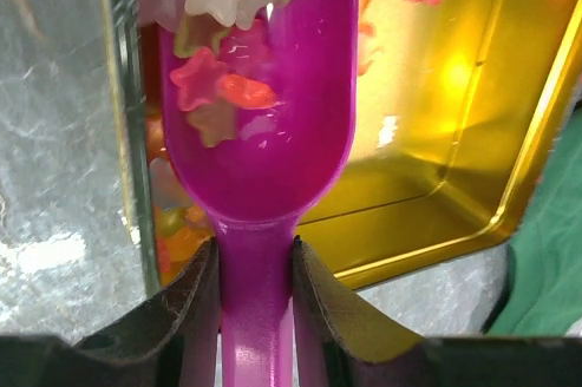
axial distance tip to the green cloth at pixel x=575, y=251 ... 4.5 inches
L/R of the green cloth at pixel x=575, y=251 w.r.t. gripper ... right
fingertip distance (the purple spoon at pixel x=255, y=182) ... 1.3 inches
